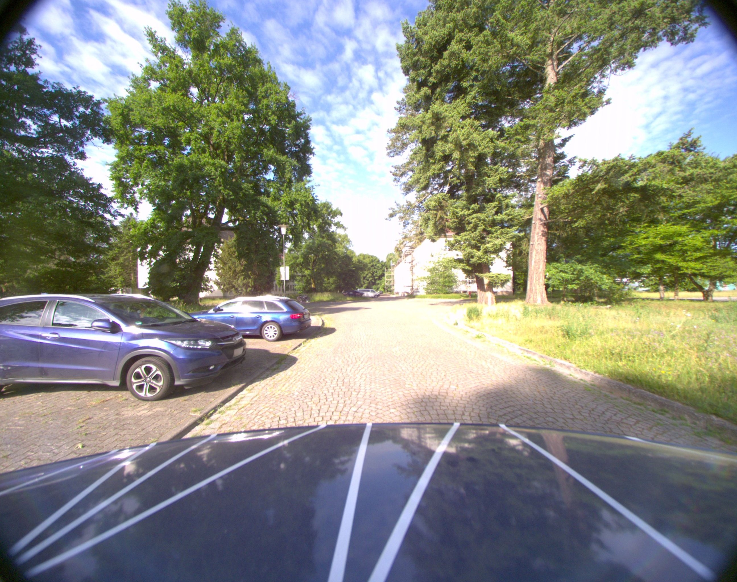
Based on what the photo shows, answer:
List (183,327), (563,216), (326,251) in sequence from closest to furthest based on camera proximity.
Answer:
(183,327)
(563,216)
(326,251)

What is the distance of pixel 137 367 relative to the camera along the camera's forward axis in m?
3.68

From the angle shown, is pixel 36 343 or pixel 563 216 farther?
pixel 563 216

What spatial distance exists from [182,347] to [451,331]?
929 cm

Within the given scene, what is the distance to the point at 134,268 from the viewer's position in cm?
5294

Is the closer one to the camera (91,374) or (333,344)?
(91,374)

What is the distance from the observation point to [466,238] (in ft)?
50.7

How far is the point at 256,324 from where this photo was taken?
838 cm

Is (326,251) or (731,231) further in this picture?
(326,251)

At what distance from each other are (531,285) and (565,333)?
10.2 m

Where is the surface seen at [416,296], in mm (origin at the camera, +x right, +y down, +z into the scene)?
(8319, 537, 46121)

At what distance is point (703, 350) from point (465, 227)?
39.1 feet

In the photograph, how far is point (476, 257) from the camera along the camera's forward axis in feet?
50.5

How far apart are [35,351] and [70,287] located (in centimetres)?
2606

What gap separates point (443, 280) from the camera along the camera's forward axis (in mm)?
42804

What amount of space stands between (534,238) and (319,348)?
557 inches

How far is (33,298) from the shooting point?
62.3ft

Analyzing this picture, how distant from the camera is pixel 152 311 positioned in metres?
5.07

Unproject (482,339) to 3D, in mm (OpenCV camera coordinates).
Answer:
(3843, 1550, 8872)

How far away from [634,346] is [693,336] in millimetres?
1602

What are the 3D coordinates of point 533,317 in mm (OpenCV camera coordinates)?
(6942, 978, 11007)

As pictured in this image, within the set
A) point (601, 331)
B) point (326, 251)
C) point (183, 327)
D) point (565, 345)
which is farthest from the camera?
point (326, 251)

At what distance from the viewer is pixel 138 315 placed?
455cm
